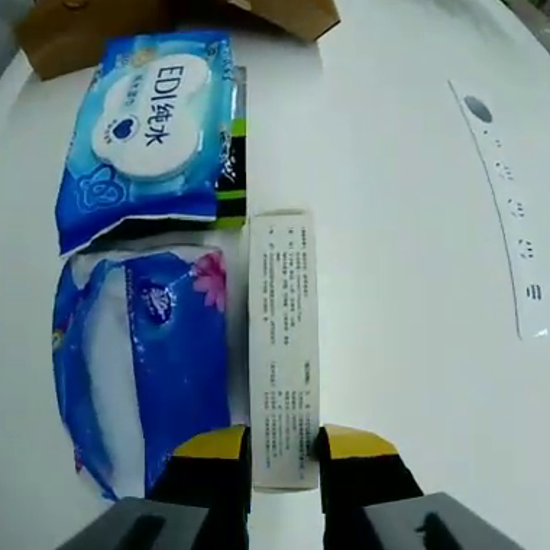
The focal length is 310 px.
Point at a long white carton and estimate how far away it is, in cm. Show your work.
Position in the image: (284, 336)
Edge pixels: (249, 351), (317, 350)
Size in pixels = sqrt((317 - 249)**2 + (351 - 350)**2) = 68 px
Real size ~ 2.6 cm
Distance from the camera = focal length * real size / size in pixels = 310 * 2.6 / 68 = 11.9 cm
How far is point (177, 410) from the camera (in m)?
0.112
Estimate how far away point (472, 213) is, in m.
0.217
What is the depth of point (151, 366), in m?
0.112
